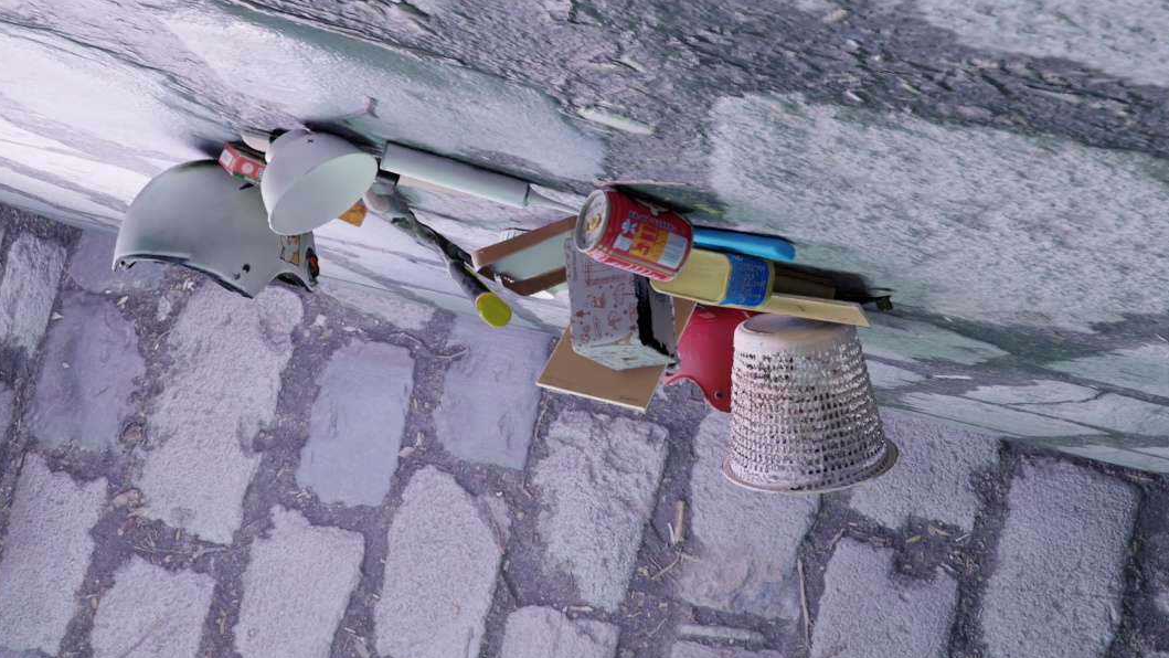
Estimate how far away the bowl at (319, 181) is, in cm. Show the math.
Edge pixels: (261, 177), (376, 176)
Real size ≈ 11.0 cm
Size in the image = √((376 − 261)² + (177 − 176)²) = 115 px
Focal length ≈ 1010 px
Distance = focal length × real size / size in the image = 1010 × 11.0 / 115 = 96.6 cm
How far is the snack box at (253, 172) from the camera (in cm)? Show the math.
Edge pixels: (221, 151), (364, 221)
Real size ≈ 18.3 cm
Size in the image = √((364 − 221)² + (221 − 151)²) = 159 px
Distance = focal length × real size / size in the image = 1010 × 18.3 / 159 = 116.2 cm
